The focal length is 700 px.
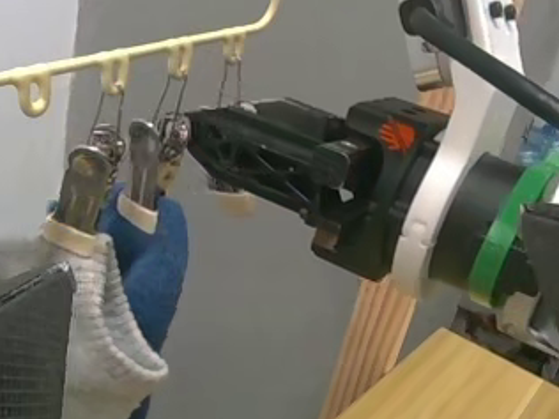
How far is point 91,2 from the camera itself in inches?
34.29

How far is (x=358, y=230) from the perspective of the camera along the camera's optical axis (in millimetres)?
243

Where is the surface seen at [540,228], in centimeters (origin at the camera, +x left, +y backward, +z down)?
(-3.9, -10.8, 0.3)

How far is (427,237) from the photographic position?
0.23m

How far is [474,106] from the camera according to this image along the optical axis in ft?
0.74

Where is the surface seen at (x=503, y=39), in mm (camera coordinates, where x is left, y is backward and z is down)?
(-73, -235, -56)

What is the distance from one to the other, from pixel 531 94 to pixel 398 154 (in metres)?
0.05

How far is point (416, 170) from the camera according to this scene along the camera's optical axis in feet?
0.77

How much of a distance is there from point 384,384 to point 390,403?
2.2 cm

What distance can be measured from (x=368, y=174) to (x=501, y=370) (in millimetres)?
418

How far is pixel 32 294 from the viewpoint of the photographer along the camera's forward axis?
0.09 m

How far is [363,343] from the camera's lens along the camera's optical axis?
23.35 inches

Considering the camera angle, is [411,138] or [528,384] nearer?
[411,138]

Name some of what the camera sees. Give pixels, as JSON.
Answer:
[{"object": "blue sock", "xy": [142, 283]}]

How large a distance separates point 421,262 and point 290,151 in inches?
2.26

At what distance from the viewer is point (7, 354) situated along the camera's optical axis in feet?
0.27
